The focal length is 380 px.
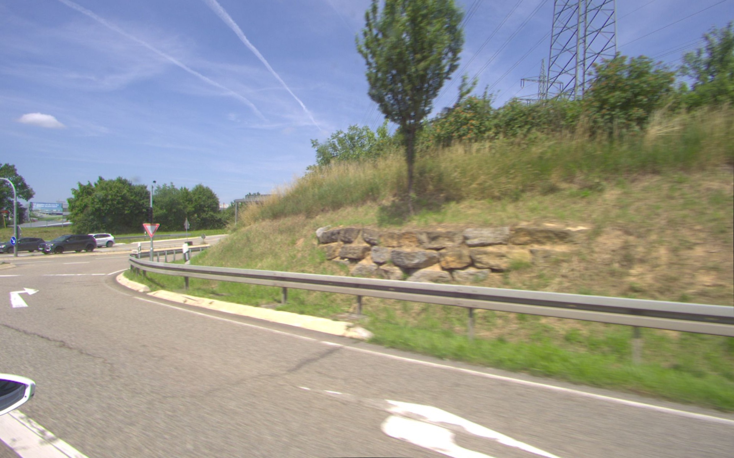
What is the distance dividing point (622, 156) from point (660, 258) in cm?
305

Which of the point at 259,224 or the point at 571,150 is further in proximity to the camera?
the point at 259,224

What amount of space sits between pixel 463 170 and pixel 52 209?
78.7 m

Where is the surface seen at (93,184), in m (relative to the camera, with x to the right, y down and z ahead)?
(-45.23, -8.25, 61.93)

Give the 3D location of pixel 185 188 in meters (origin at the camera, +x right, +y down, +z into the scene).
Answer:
(-35.49, -8.94, 73.13)

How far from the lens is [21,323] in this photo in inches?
268

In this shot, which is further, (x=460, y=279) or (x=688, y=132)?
(x=688, y=132)

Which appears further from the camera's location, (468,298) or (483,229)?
(483,229)

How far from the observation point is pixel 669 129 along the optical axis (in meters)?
8.68

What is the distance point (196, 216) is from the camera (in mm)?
73165

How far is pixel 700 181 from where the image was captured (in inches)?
291

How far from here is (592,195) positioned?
810 centimetres

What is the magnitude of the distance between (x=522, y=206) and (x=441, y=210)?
6.81 ft

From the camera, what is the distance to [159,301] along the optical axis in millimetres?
9281

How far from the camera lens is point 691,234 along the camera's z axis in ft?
21.2

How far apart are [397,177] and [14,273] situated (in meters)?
17.3

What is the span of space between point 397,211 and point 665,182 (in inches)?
239

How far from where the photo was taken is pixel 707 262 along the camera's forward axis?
19.6 ft

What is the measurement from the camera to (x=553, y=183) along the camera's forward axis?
28.5 feet

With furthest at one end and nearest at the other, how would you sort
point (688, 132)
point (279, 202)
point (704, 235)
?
point (279, 202)
point (688, 132)
point (704, 235)

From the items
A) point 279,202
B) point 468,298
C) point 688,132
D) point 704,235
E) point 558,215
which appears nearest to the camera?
point 468,298

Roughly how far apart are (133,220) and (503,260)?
71439 mm

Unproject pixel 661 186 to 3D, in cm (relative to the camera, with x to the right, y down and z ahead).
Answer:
(593, -96, 758)
